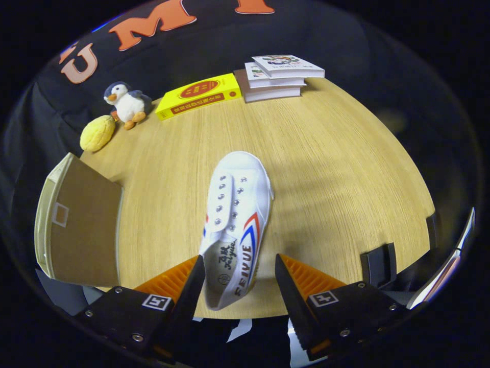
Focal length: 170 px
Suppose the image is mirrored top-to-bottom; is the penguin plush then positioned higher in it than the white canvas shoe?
No.

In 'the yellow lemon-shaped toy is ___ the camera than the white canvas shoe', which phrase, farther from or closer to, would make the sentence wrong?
Closer to.

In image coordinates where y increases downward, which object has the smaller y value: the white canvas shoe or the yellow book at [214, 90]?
The yellow book.

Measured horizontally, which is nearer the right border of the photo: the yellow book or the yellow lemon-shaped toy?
The yellow book.

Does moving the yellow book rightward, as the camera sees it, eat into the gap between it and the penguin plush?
No.

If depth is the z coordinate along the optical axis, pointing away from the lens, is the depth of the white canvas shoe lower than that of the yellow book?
Yes.

